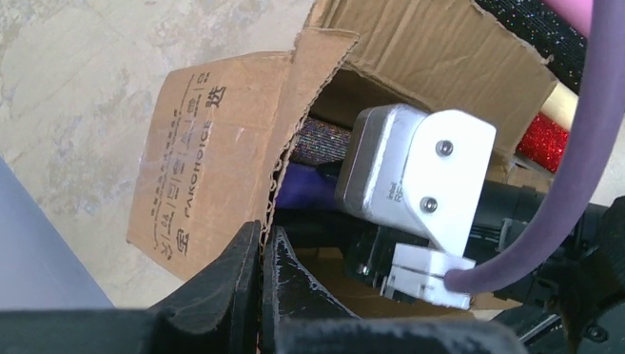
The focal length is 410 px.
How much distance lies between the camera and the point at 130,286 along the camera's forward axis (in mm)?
491

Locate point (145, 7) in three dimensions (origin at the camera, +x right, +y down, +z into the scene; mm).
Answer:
(-198, -200, 464)

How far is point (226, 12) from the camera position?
45.3 cm

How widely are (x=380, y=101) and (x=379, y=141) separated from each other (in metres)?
0.093

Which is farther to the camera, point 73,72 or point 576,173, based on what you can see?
point 73,72

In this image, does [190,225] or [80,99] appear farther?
[80,99]

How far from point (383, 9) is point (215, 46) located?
31.0 centimetres

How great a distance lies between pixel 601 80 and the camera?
3.05 inches

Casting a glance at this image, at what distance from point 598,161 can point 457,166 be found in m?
0.065

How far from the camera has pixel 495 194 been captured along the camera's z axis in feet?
0.651

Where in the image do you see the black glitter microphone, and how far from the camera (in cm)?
(535, 11), 38.2 cm

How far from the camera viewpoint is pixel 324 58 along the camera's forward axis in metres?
0.152

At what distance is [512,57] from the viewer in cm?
23.1

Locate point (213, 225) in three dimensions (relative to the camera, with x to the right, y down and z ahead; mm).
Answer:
(-43, 21, 176)

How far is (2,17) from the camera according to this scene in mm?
490

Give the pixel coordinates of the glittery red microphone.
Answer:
[545,138]

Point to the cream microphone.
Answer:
(564, 106)

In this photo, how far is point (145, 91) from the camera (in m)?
0.471

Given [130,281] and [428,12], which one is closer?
[428,12]

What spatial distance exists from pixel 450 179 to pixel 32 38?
55.4 cm
